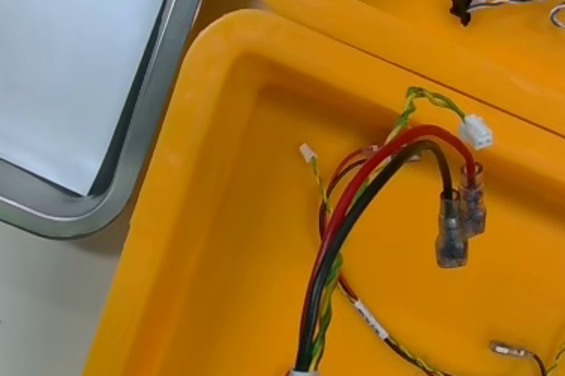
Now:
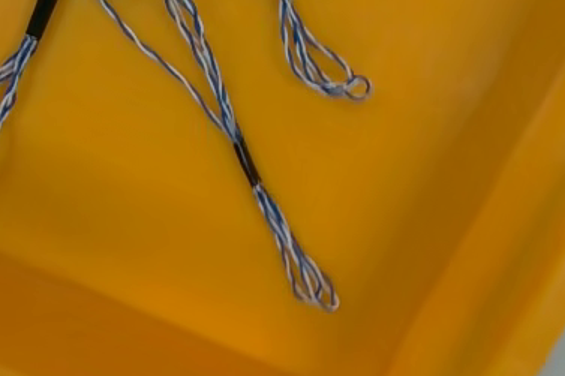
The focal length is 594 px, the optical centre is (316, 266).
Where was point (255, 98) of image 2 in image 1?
out of view
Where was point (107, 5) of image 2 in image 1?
out of view
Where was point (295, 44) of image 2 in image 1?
out of view
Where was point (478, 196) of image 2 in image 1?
out of view
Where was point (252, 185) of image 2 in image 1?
out of view
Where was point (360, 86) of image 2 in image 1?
out of view
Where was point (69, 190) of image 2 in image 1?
out of view
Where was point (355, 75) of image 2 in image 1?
out of view
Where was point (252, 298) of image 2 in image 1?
out of view
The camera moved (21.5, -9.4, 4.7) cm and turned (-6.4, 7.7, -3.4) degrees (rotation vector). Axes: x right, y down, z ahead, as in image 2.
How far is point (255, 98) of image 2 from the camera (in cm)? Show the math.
Match in image 1: out of view, so can't triangulate
Depth ≈ 22.3 cm
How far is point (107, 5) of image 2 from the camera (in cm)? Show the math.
Match in image 1: out of view, so can't triangulate
Depth ≈ 20.8 cm
